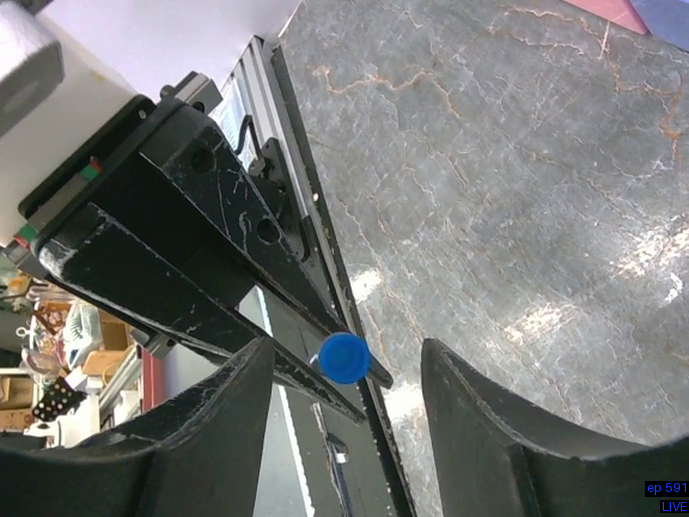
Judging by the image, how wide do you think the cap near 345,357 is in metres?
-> 0.014m
